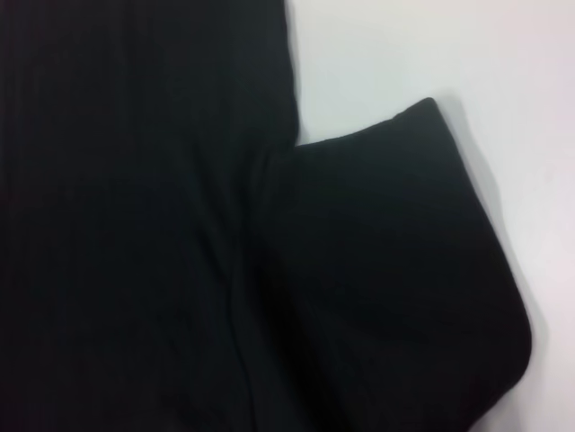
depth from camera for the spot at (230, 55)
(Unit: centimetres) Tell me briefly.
Somewhere near 32.5 cm.
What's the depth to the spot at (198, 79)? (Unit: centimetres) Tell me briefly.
Close to 33.5 cm.
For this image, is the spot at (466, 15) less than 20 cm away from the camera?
No.
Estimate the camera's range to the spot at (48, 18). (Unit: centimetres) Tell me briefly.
Somewhere near 43.8 cm.
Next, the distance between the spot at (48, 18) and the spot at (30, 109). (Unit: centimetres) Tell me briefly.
8.0 cm
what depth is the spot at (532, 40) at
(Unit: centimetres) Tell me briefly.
Close to 23.1 cm.
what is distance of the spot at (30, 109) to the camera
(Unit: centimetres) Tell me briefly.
41.7 cm from the camera.
